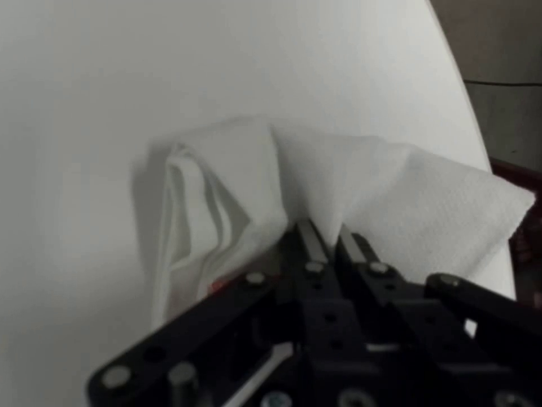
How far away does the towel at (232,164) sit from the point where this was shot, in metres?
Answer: About 0.156 m.
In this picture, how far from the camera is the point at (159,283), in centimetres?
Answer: 16.5 cm or so.
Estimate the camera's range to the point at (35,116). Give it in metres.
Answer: The camera is 0.141 m from the point at (35,116).
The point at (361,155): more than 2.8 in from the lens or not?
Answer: yes
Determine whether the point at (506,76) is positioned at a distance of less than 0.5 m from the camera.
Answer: no
